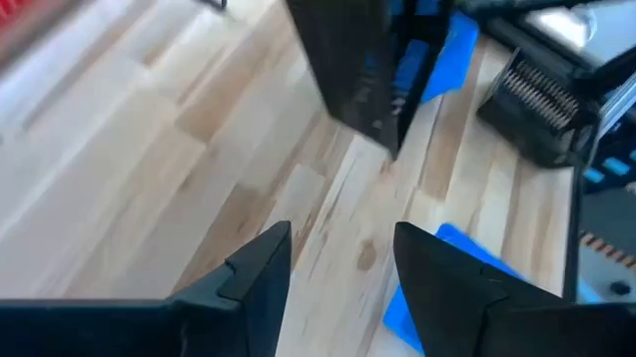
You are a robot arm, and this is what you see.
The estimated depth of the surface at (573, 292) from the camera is 40 cm.
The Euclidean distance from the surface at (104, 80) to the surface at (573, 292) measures 59 cm.
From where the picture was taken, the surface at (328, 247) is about 33 cm away.
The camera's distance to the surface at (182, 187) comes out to 31 cm.
